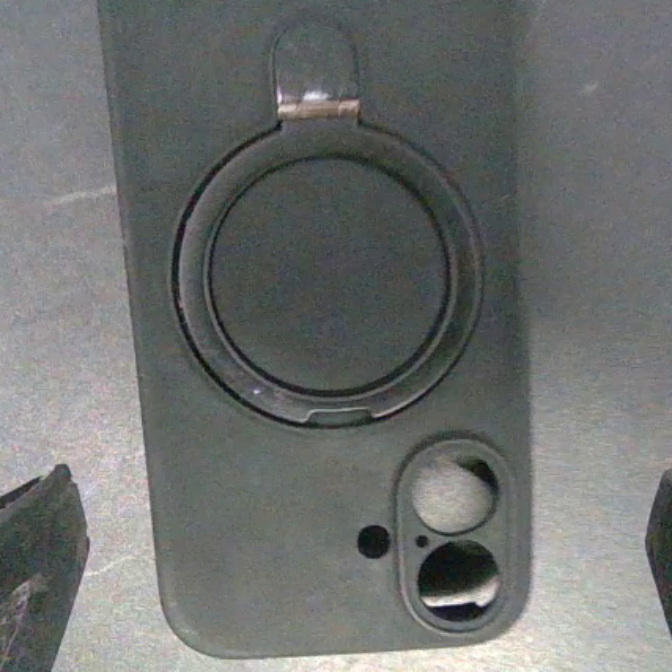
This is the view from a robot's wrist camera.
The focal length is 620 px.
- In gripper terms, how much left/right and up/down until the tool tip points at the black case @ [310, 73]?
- 11 mm left and 60 mm up, then it's aligned.
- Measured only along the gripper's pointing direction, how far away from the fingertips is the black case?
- 45 mm along the approach axis.
